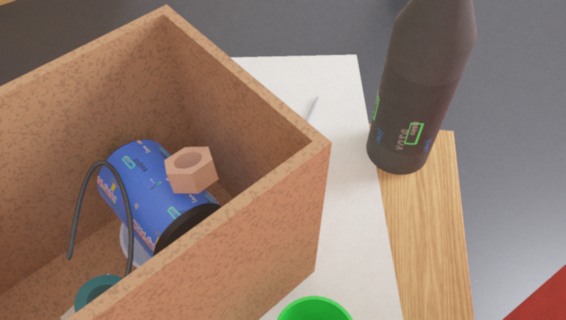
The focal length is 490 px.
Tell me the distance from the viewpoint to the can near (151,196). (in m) 0.413 m
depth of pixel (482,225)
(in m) 1.365 m
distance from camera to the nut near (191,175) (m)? 0.390 m
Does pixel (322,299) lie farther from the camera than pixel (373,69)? No
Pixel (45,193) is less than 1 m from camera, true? Yes
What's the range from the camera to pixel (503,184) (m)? 1.444 m
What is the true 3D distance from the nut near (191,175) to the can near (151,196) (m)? 0.048 m
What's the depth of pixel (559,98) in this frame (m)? 1.646 m
